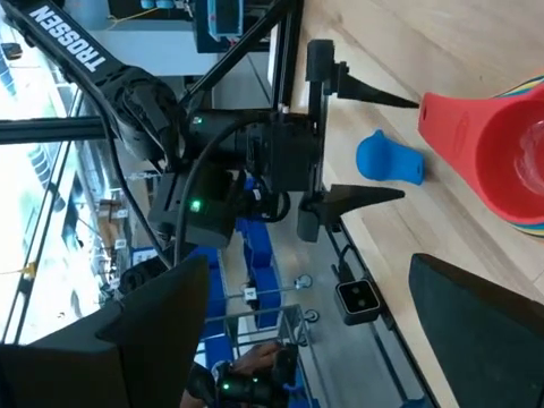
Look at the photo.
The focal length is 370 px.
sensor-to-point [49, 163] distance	4.27 m.
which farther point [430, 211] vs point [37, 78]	Point [37, 78].
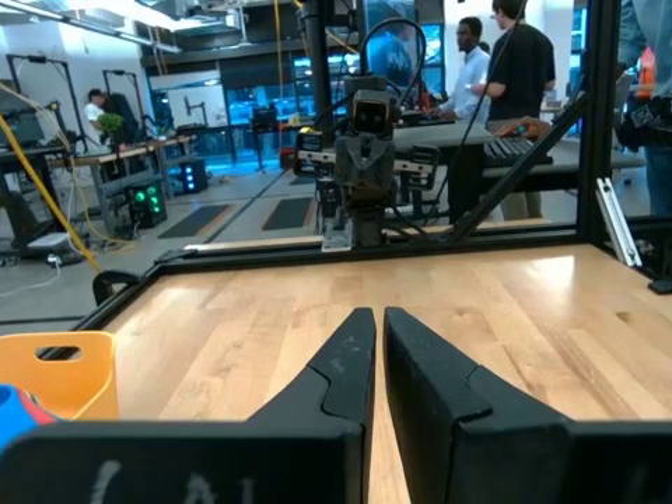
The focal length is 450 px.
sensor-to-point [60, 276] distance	3.53 m.
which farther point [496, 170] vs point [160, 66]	Point [160, 66].
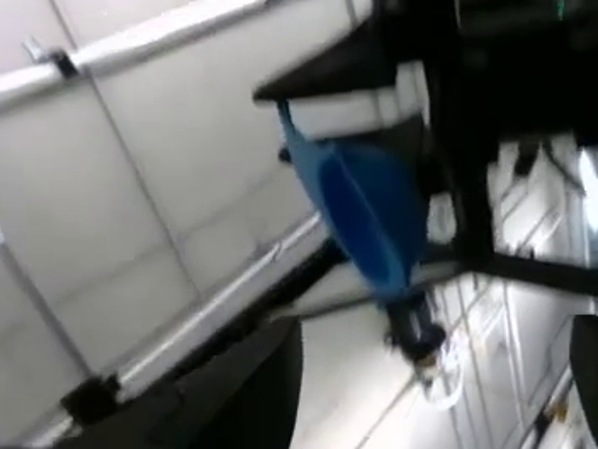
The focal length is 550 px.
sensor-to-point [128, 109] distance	2.14 m.
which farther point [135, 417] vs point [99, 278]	Point [99, 278].
